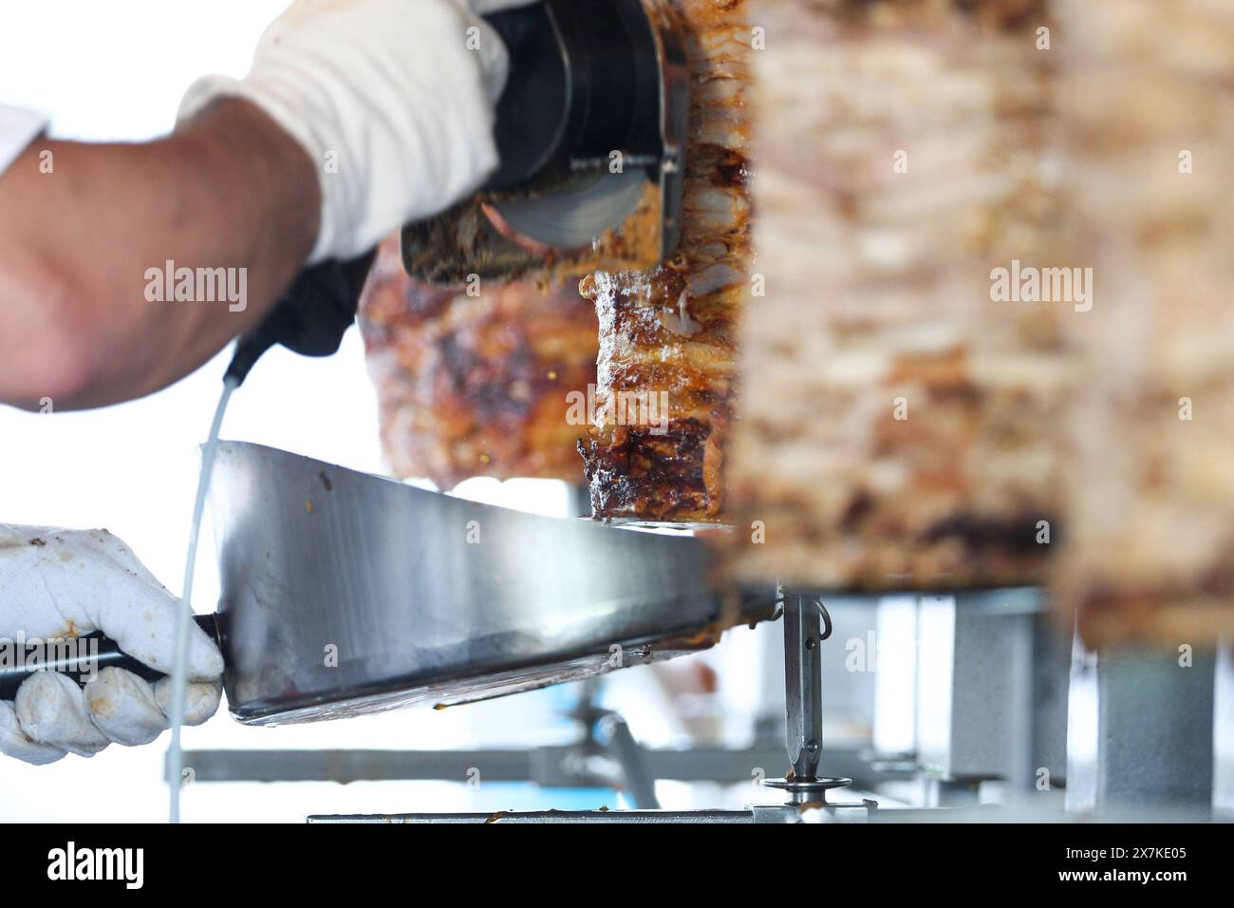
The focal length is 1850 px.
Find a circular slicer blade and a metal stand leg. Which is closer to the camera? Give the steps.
Circular slicer blade: pixel (575, 209), depth ≈ 89.4 cm
Metal stand leg: pixel (805, 701), depth ≈ 102.7 cm
Depths: 89.4 < 102.7
Closer: circular slicer blade
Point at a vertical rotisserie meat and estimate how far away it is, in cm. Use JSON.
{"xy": [476, 376], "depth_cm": 173.4}
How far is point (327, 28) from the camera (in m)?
0.79
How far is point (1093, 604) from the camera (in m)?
0.74
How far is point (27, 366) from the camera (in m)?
0.73
